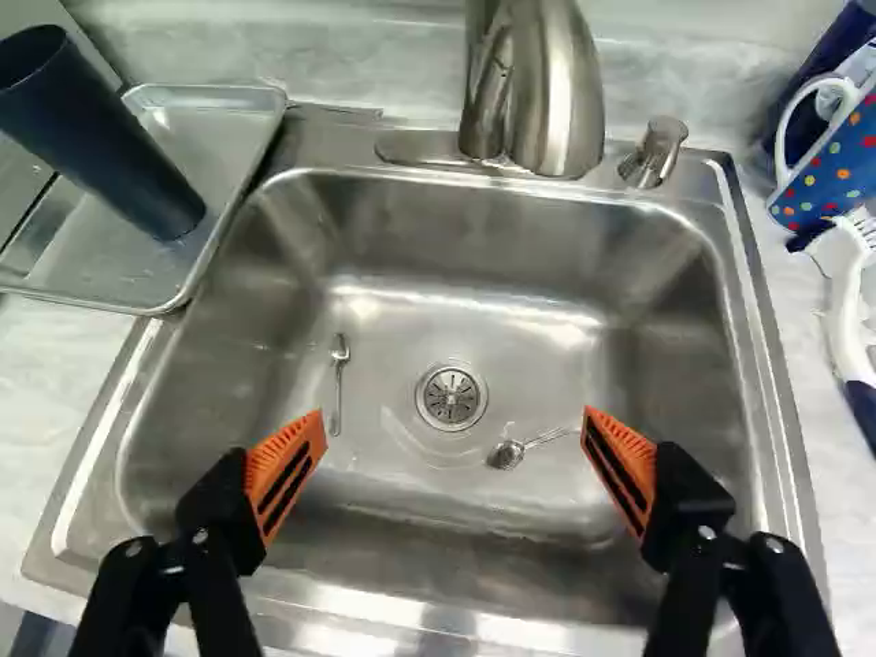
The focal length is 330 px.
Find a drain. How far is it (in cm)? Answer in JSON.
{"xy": [451, 396], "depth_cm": 51.4}
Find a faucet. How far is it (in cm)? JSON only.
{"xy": [555, 82], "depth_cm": 15.4}
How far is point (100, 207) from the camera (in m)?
0.378
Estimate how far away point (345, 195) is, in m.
0.425
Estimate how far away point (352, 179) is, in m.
0.404
